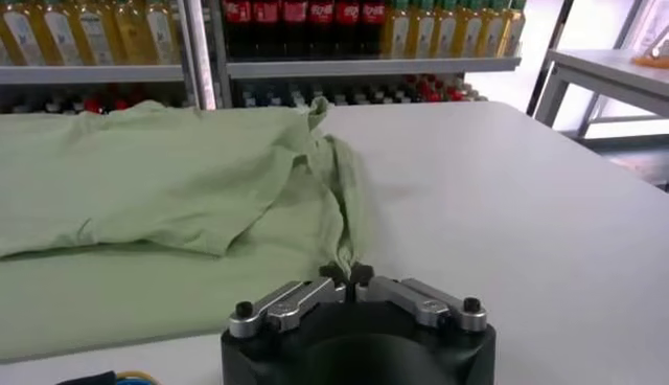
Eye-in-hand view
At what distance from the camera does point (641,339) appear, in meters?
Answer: Around 0.197 meters.
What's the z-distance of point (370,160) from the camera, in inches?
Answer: Its depth is about 14.0 inches.
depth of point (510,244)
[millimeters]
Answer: The depth is 260 millimeters.
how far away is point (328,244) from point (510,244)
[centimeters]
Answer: roughly 13.9 centimeters
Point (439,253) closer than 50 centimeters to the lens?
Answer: Yes
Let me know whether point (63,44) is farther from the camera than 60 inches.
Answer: No
